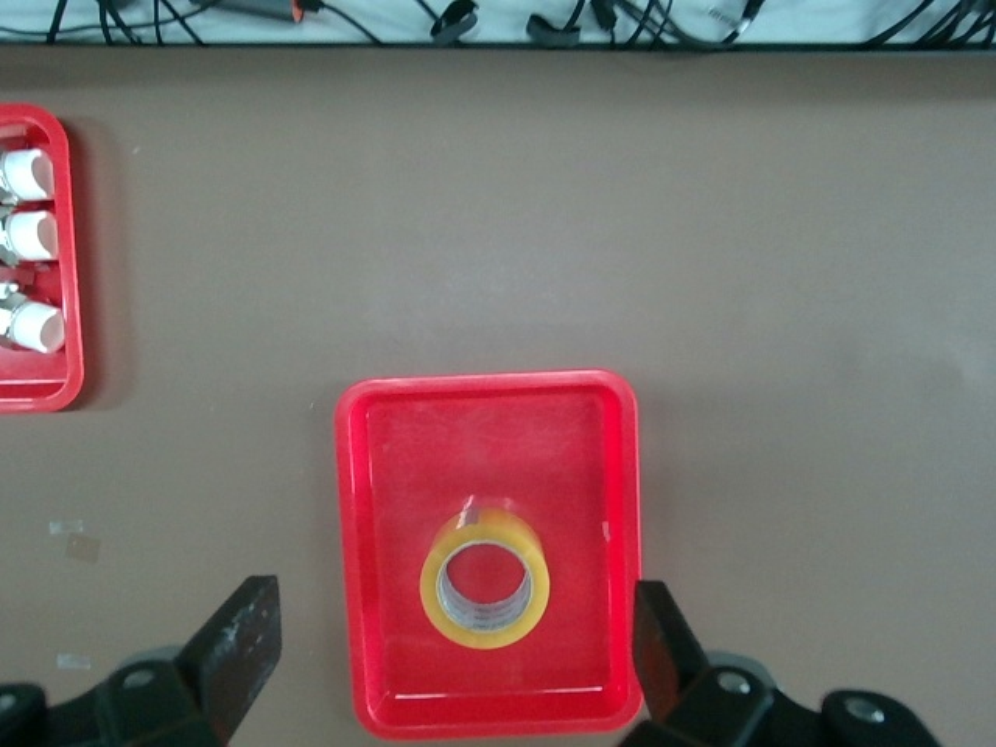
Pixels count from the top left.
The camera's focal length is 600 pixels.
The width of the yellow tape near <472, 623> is eleven centimetres.
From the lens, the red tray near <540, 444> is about fifty-six centimetres away.
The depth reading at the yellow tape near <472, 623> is fifty-three centimetres.
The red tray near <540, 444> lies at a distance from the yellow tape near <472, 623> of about seventeen centimetres.
